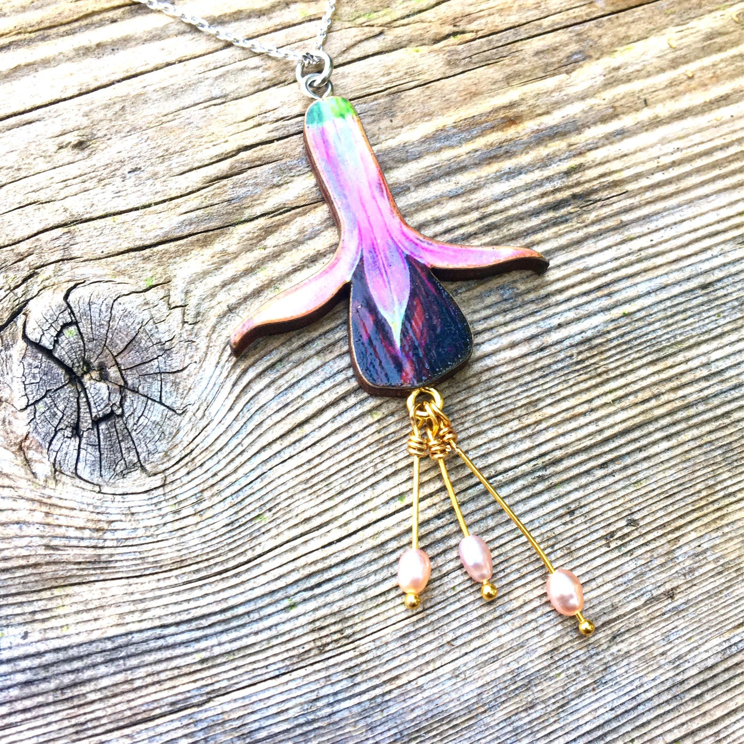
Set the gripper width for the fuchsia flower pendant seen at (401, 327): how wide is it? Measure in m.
0.046
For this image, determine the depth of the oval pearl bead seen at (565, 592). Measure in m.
0.132
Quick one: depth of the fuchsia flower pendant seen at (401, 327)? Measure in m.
0.139
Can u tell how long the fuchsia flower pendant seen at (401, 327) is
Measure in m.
0.084
